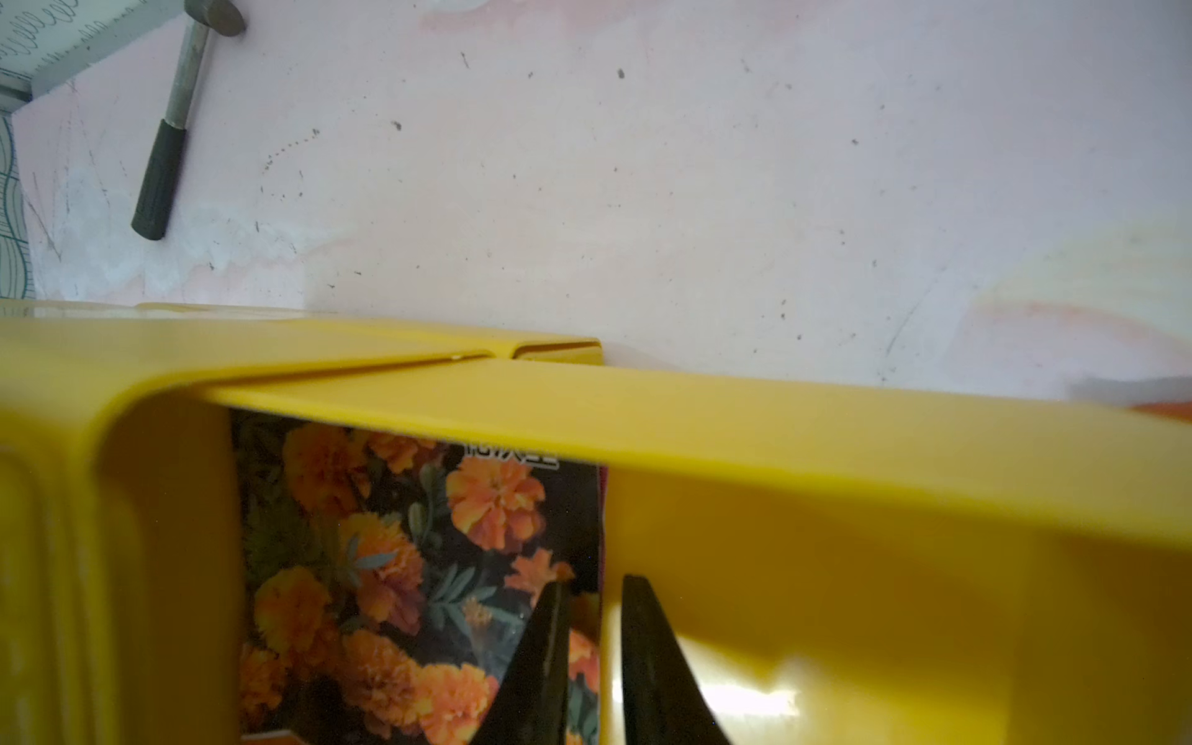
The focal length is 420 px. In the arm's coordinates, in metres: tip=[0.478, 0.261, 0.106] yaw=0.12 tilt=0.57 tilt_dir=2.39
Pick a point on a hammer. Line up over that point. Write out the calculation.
Hammer: pixel (151, 221)
Spot straight below the gripper: (593, 603)
Error right in the image ≈ -0.363 m
Error up in the image ≈ 0.134 m
Image right, in the arm's axes = (cos(yaw), sin(yaw)) = (cos(0.12), sin(0.12)) = (0.993, 0.120)
Image up, in the arm's axes = (-sin(yaw), cos(yaw)) = (-0.120, 0.993)
Move = error right × image right + error up × image up = -0.363 × (0.993, 0.120) + 0.134 × (-0.120, 0.993) = (-0.377, 0.090) m
New position = tip + move = (0.478, 0.261) + (-0.377, 0.090) = (0.101, 0.351) m
Distance to move = √((-0.377)² + 0.090²) = 0.388 m
Lined up already (within 0.02 m)? 0.388 ≥ 0.02, so no
